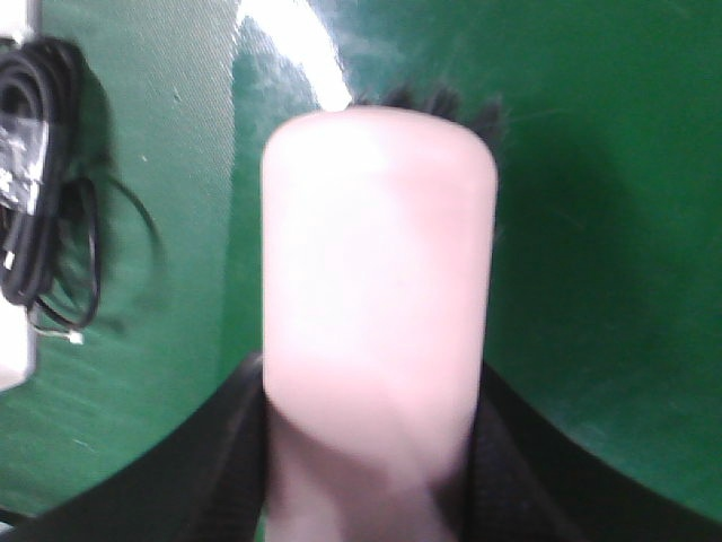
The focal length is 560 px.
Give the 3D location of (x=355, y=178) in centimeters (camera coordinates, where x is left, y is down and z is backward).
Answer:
(0.1, -1.3, -9.3)

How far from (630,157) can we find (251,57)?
0.141 meters

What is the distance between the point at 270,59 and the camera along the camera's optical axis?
21.1cm

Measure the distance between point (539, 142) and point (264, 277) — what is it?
0.425ft

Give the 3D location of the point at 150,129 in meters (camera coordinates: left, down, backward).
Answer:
(0.086, -0.051, -0.229)

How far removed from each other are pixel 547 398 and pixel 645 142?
10.3 centimetres

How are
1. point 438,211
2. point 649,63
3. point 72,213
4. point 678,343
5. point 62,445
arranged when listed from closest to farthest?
point 438,211, point 649,63, point 678,343, point 72,213, point 62,445

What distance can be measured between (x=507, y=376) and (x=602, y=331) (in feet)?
0.133

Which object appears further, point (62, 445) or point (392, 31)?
point (62, 445)

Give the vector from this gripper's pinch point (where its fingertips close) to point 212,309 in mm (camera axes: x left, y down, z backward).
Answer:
(65, -5, -125)

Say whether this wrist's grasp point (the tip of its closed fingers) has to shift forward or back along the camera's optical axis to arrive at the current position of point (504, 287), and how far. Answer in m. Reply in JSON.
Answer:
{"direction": "forward", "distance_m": 0.095}

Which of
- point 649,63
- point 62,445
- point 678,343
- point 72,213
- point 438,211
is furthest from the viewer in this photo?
point 62,445

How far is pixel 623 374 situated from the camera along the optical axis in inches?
8.42

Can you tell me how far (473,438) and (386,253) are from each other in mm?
37

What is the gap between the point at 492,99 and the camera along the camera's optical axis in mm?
198

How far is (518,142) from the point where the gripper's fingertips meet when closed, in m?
0.120

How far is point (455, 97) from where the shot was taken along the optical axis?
0.658ft

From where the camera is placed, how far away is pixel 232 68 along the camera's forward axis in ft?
0.705

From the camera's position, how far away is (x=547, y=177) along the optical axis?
20.1cm

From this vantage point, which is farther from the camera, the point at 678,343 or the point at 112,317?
the point at 112,317

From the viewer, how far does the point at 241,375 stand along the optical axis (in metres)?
0.103

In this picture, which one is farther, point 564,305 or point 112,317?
point 112,317

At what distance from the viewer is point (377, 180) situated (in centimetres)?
9.3

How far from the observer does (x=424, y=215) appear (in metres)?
0.095

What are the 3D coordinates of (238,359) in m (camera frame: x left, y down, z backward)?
(0.055, 0.047, -0.250)

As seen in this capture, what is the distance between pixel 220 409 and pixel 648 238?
6.60 inches

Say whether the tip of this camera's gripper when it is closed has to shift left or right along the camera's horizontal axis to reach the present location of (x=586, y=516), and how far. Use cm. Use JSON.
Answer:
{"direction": "right", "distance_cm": 2.5}
